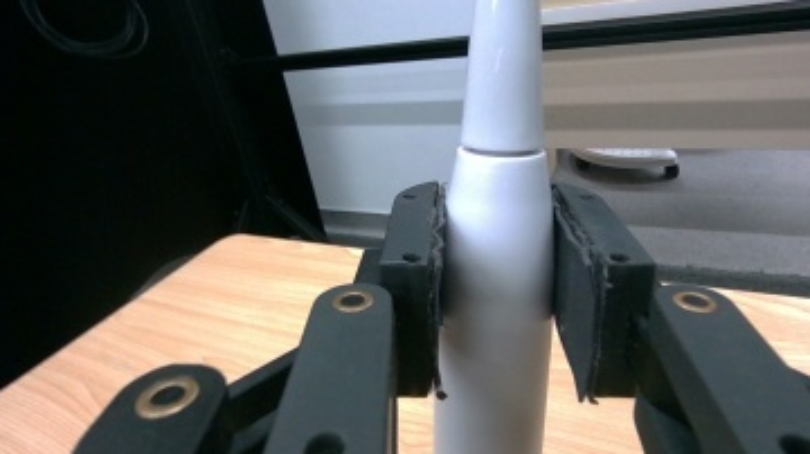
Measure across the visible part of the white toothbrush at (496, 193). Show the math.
True span ≈ 2.0 cm
Opposite edges: (446, 191), (550, 196)
Span in the image = √((550 - 446)² + (196 - 191)²) = 104 px
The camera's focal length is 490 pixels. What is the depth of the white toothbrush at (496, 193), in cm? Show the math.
Depth = focal length · true span / span in the image = 490 · 2.0 / 104 = 9.4 cm
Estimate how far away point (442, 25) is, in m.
1.34
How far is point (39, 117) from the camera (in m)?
1.14
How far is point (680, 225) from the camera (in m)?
1.41
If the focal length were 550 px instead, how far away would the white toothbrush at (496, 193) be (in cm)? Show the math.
Depth = focal length · true span / span in the image = 550 · 2.0 / 104 = 10.6 cm
